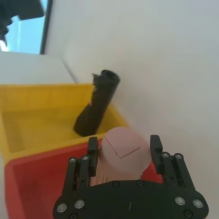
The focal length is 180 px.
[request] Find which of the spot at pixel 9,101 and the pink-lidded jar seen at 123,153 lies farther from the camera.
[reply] spot at pixel 9,101
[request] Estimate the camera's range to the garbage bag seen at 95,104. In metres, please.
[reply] 0.369
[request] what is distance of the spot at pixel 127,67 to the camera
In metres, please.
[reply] 0.397
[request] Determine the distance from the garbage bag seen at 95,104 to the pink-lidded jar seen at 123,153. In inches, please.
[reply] 8.5
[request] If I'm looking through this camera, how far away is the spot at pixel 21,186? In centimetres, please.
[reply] 29.2
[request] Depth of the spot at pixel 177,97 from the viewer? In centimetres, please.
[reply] 30.3
